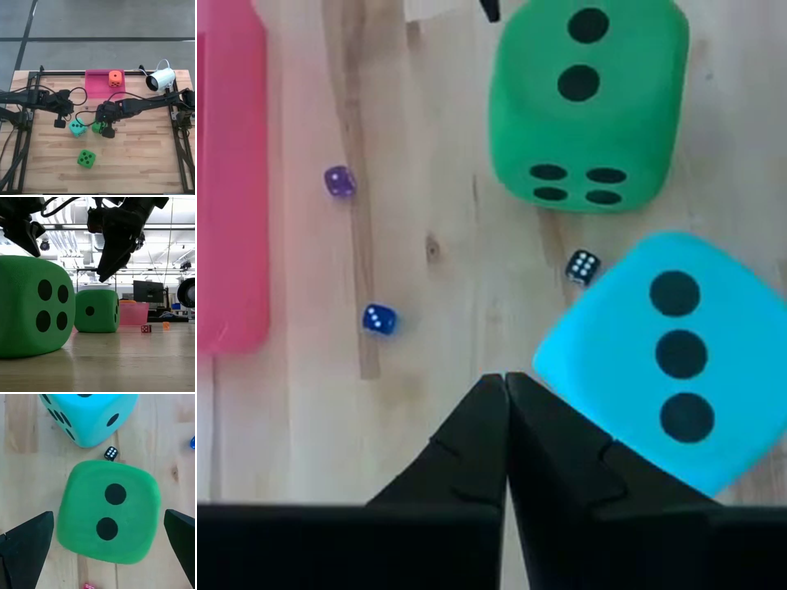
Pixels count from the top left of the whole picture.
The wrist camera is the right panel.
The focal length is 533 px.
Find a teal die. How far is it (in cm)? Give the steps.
Location: (681, 356)
Endpoints: (596, 285), (778, 436)
Span in the image = sqrt((778 - 596)^2 + (436 - 285)^2) = 236 px
True span ≈ 7.7 cm
Depth = focal length * true span / span in the image = 533 * 7.7 / 236 = 17.4 cm
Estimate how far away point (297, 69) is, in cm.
34.8
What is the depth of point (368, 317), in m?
0.28
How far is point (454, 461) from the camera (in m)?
0.07
